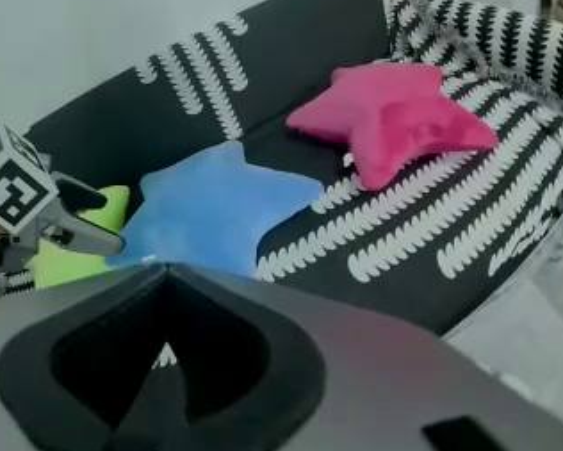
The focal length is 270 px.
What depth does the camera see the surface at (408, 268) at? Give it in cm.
approx. 44.0 centimeters
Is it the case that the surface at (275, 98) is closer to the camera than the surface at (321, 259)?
nope
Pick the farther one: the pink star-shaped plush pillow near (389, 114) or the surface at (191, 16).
the surface at (191, 16)
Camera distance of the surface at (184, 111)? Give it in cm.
approx. 60.0 centimeters
